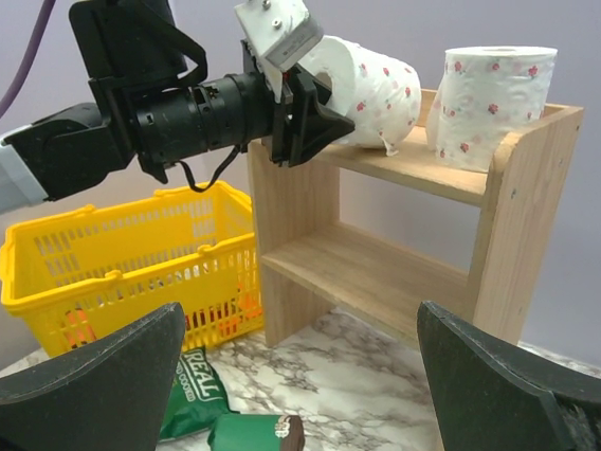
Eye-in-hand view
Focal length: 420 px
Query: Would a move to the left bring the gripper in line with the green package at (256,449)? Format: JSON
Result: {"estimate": true}
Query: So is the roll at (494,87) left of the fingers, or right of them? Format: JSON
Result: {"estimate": "right"}
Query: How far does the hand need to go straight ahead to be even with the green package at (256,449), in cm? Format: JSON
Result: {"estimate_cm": 7.1}
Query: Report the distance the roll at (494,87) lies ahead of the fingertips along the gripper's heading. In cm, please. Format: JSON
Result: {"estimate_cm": 30.1}
